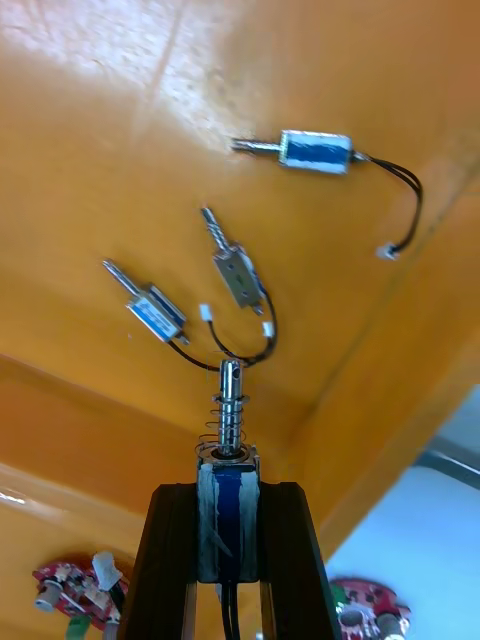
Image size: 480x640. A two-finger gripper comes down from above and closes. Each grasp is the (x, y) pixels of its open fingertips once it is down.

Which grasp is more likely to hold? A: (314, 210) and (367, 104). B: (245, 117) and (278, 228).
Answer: A

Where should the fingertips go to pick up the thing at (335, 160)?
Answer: [[318, 198], [360, 117]]

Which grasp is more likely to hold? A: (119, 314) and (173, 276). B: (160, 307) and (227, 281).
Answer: A

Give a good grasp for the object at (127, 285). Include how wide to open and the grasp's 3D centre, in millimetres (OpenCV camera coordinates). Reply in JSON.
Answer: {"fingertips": [[128, 321], [172, 279]], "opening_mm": 36, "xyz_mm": [-44, -5, 214]}

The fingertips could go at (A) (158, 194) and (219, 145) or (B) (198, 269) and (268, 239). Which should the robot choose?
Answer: B

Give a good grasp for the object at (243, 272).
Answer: [[205, 280], [270, 249]]

